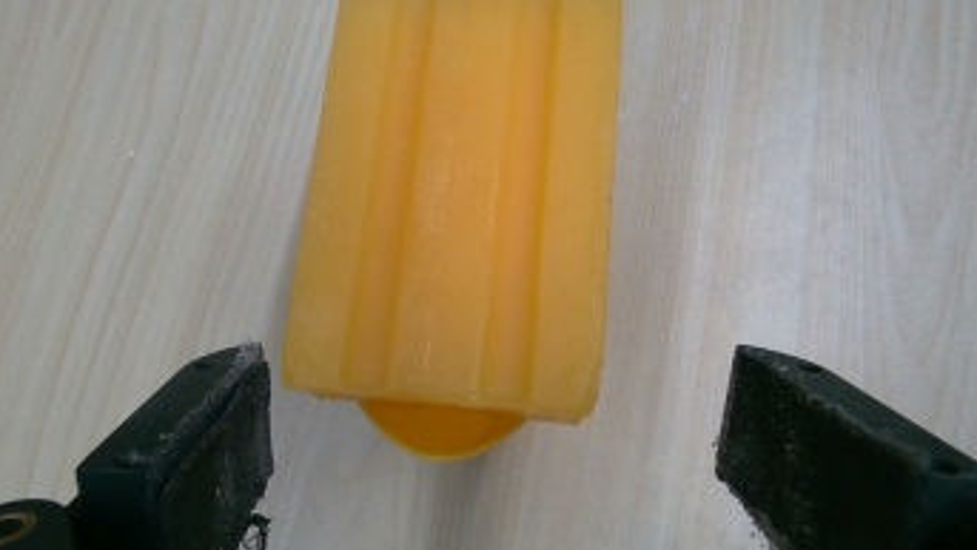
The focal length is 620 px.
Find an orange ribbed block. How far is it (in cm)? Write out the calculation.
Position in the image: (448, 300)
Edges: (307, 212), (609, 230)
Size in pixels = √((609 − 307)² + (230 − 212)²) = 303 px
Physical size ≈ 6.8 cm
Distance from the camera = focal length × physical size ÷ size in pixels = 620 × 6.8 ÷ 303 = 13.9 cm
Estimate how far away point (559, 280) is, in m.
0.133
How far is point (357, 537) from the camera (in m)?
0.213
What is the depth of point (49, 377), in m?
0.242
